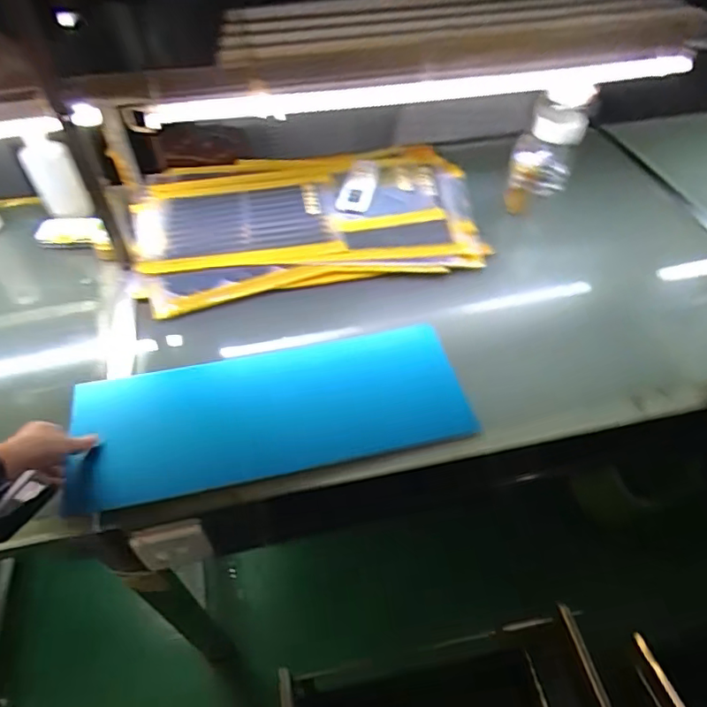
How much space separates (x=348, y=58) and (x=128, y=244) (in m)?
0.474

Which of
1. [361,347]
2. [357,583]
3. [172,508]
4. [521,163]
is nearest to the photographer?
[172,508]

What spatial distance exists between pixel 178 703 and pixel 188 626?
0.793 feet

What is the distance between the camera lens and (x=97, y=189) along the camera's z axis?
37.08 inches

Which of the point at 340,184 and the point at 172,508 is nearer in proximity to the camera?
the point at 172,508

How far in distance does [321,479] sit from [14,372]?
730 millimetres

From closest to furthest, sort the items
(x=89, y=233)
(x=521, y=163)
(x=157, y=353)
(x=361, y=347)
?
1. (x=361, y=347)
2. (x=89, y=233)
3. (x=521, y=163)
4. (x=157, y=353)

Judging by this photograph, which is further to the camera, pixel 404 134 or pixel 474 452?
pixel 404 134

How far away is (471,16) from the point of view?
0.867 metres

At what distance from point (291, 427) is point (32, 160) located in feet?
2.001

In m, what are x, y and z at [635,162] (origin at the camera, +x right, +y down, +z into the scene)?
(0.588, -0.399, 1.105)

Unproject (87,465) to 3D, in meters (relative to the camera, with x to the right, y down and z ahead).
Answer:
(-0.388, 0.163, 0.772)

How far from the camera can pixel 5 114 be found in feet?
2.181

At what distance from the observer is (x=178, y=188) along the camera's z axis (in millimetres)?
1022

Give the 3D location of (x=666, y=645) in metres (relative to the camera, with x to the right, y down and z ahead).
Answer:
(0.604, 0.563, 1.022)

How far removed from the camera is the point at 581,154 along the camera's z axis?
42.16 inches

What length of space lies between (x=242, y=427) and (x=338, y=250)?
35.3 cm

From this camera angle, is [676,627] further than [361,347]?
Yes

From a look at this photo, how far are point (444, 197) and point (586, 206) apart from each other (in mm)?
320

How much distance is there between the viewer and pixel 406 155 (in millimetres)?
1140

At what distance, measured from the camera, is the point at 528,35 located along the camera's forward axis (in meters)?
0.798

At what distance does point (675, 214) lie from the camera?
3.899 ft

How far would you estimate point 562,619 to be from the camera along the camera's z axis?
105.7 centimetres
